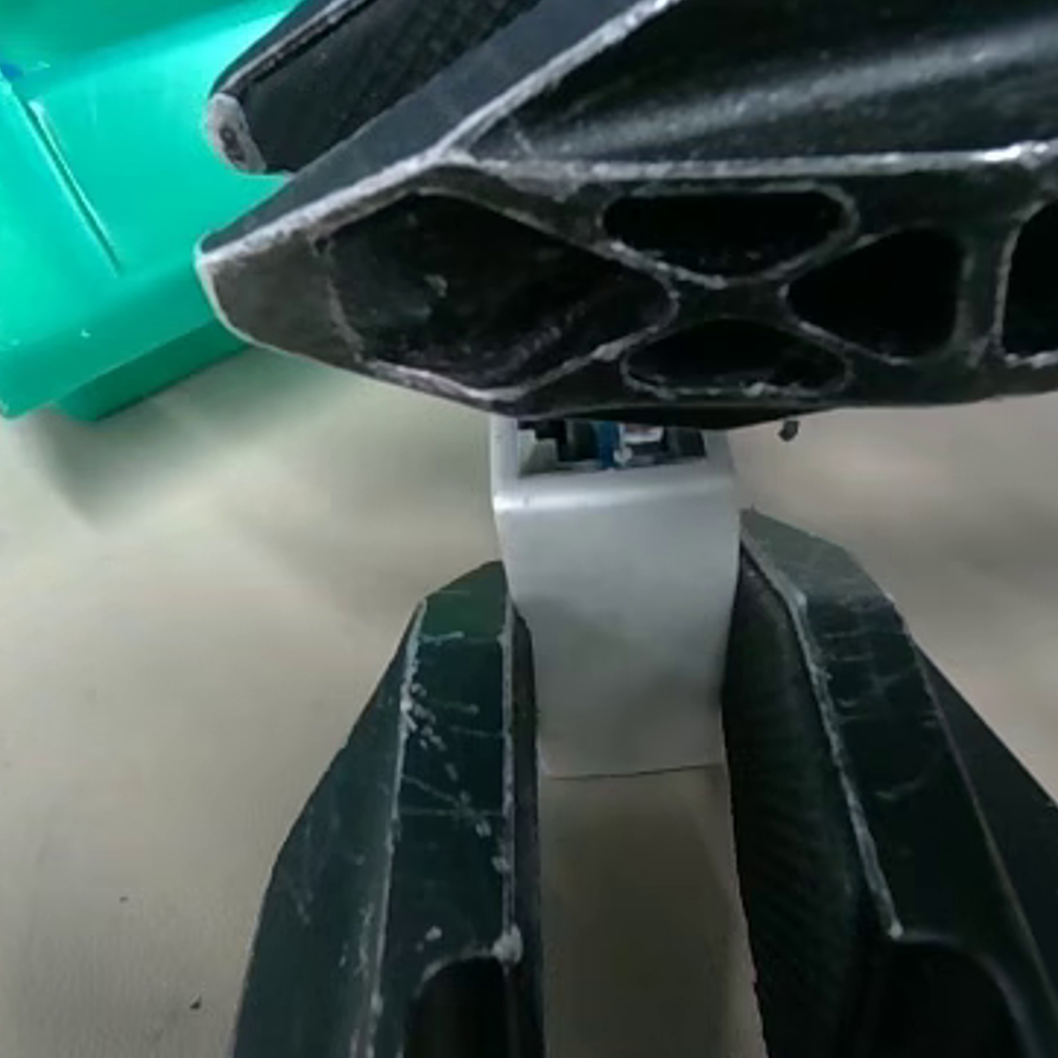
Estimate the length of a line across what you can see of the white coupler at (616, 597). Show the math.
Actual size ≈ 1.7 cm
Edges: (512, 597), (732, 597)
Size in pixels = 732 - 512 = 220 px
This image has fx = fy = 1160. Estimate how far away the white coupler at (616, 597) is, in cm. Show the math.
Depth = focal length · actual size / size in pixels = 1160 · 1.7 / 220 = 9.0 cm
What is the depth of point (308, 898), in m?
0.062
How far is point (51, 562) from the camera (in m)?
0.122
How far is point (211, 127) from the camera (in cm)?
9.0
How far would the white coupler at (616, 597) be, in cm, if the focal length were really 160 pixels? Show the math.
Depth = focal length · actual size / size in pixels = 160 · 1.7 / 220 = 1.2 cm
